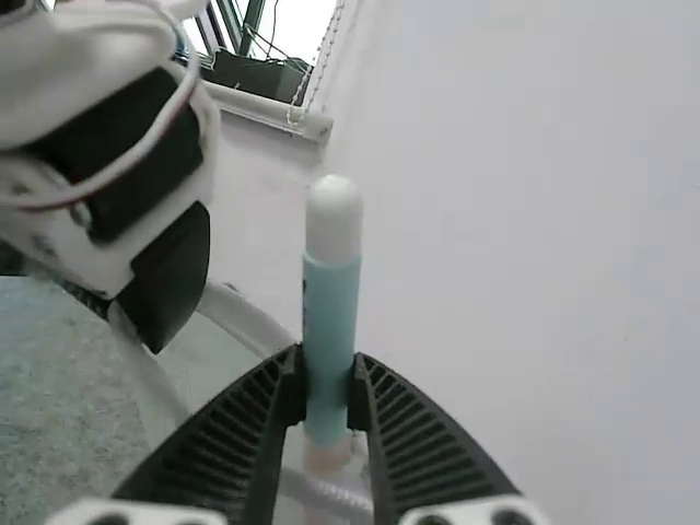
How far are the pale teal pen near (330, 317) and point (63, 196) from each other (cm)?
Approximately 6.0 cm.
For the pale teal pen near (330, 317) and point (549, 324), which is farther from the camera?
Point (549, 324).
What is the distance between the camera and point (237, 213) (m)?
Approximately 0.650 m.
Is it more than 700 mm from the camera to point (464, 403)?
No.
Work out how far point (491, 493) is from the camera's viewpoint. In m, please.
Approximately 0.080 m.
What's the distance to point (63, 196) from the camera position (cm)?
Approximately 9.5 cm.
